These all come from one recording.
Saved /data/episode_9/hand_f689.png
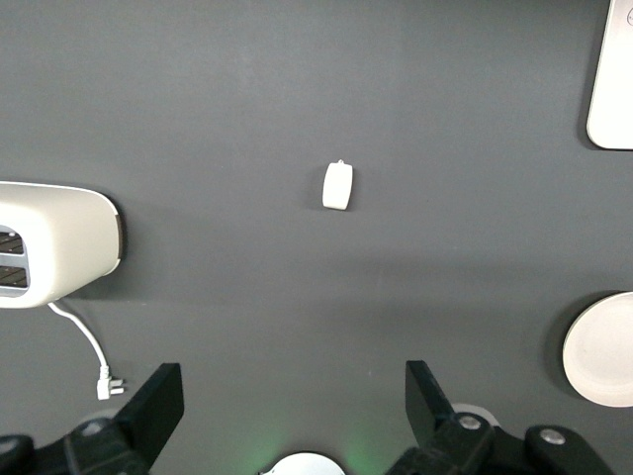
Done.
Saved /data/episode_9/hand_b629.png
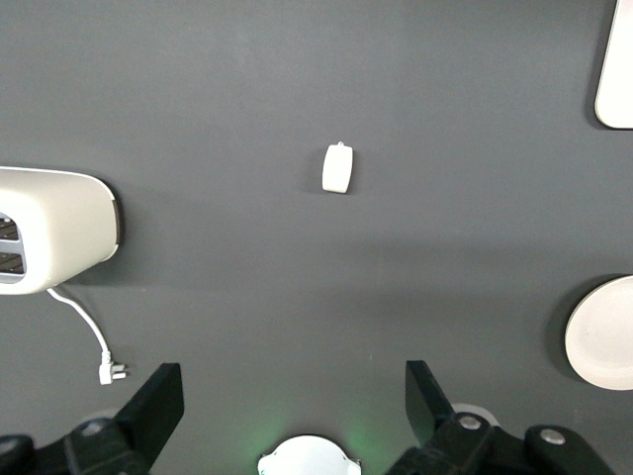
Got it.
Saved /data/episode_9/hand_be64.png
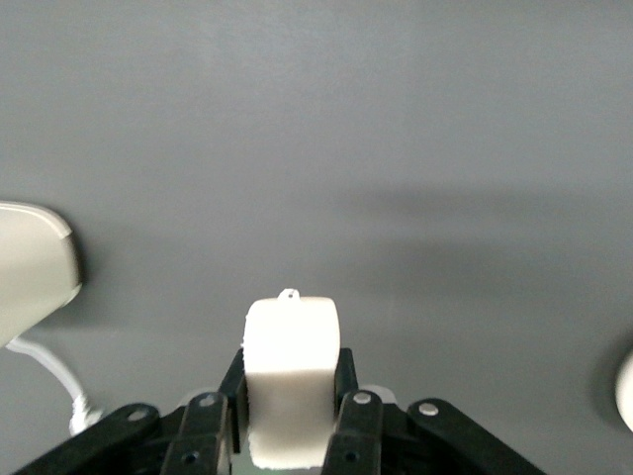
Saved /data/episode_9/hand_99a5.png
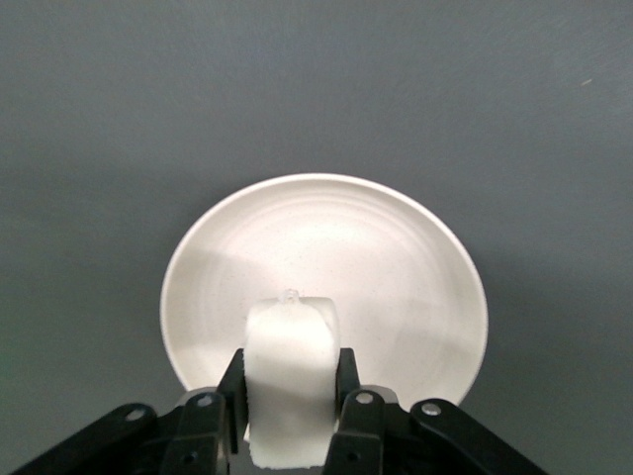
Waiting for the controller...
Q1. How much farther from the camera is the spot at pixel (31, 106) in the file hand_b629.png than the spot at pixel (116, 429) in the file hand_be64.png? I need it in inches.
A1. 17.4 in

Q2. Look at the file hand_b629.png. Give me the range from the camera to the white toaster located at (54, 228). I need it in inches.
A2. 17.5 in

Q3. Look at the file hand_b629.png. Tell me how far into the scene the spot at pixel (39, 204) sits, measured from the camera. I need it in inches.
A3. 17.1 in

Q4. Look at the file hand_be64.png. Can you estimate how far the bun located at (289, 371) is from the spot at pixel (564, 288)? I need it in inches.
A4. 17.7 in

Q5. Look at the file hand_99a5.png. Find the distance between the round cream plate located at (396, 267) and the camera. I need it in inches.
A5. 9.6 in

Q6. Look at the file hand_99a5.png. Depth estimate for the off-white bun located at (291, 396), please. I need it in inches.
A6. 5.5 in

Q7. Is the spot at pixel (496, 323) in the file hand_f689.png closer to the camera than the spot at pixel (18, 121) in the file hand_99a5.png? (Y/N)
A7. N

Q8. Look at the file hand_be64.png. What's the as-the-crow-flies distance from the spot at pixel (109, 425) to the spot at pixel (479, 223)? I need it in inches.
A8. 16.6 in

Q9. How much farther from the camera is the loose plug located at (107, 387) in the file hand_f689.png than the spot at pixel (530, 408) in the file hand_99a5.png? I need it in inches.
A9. 14.5 in

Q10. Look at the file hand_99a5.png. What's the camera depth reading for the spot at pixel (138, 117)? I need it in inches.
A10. 8.9 in

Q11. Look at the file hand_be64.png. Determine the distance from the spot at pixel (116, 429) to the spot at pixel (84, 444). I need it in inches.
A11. 0.3 in

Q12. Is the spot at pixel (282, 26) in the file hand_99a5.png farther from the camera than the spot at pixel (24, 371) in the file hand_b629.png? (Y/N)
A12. N

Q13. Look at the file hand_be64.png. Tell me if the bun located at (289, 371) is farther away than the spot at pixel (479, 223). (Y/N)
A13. N

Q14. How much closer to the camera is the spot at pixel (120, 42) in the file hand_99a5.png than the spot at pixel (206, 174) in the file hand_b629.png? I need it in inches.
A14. 13.7 in

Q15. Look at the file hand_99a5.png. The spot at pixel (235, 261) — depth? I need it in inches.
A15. 9.6 in

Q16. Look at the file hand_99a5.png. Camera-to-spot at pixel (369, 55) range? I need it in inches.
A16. 8.2 in

